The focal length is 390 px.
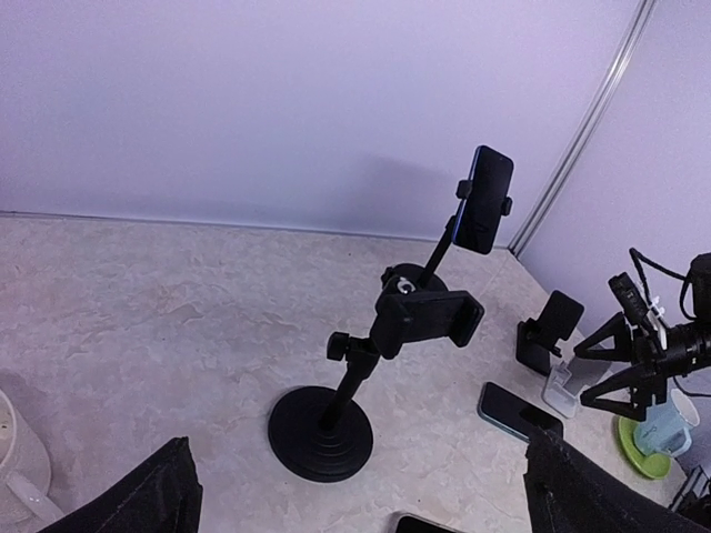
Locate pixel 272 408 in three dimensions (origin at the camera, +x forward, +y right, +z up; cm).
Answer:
(39.6, -9.0, -15.0)

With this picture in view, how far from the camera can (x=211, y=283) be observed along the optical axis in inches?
20.00

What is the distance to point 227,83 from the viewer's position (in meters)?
0.500

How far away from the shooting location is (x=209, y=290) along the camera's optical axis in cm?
49.7

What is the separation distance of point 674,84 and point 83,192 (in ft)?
3.858

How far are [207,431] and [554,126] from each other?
35.07 inches

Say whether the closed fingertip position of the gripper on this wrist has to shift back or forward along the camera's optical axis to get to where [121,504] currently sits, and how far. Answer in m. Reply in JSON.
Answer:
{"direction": "back", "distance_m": 0.036}

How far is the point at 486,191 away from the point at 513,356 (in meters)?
0.288

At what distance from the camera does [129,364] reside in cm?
36.4

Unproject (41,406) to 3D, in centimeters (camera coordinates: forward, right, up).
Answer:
(28.0, -30.9, -13.7)

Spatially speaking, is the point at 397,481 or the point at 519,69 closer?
the point at 397,481

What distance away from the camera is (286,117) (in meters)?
0.569

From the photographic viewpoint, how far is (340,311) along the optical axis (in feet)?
1.835

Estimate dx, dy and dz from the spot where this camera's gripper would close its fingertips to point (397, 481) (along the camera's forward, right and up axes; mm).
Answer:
(279, 42, -176)

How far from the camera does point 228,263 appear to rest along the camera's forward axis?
0.553 meters

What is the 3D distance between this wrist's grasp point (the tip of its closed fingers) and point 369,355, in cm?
21.0

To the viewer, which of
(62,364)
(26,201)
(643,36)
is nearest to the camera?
(62,364)

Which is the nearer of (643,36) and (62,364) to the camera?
(62,364)

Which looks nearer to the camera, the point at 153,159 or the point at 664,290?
the point at 153,159

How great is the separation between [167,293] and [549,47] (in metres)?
0.810

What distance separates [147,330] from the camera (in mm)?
408

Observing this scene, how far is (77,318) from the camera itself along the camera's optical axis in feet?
1.231

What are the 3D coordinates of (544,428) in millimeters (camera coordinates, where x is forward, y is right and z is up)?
(490, 272, -232)

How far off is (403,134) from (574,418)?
567mm

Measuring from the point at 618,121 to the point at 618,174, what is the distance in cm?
13.3

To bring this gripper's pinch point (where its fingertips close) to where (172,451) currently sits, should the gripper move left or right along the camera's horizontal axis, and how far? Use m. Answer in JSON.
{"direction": "left", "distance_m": 0.047}

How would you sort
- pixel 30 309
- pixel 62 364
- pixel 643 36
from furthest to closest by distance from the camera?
1. pixel 643 36
2. pixel 30 309
3. pixel 62 364
